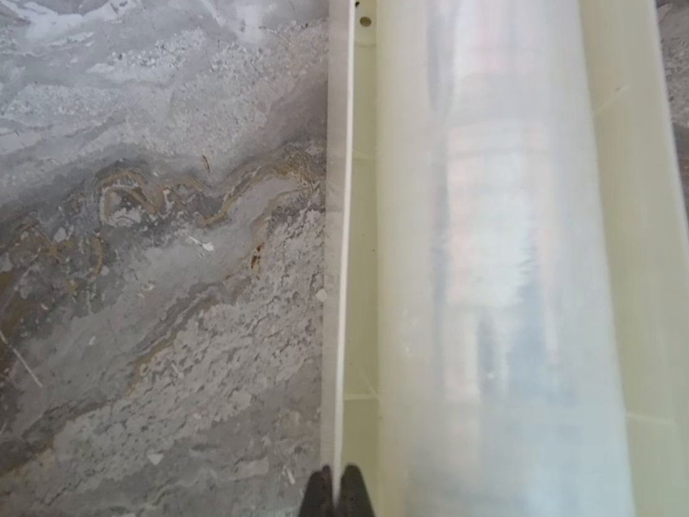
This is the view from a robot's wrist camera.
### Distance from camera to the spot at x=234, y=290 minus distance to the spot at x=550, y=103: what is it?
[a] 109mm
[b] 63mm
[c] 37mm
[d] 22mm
c

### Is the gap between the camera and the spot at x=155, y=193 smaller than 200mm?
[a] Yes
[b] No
a

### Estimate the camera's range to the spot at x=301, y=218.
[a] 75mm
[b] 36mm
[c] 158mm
c

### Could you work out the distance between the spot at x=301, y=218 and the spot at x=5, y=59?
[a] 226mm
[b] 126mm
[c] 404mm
b

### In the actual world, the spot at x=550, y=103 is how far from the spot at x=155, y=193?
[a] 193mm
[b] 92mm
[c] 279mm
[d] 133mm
d

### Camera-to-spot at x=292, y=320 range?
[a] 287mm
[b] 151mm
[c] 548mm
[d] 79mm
b

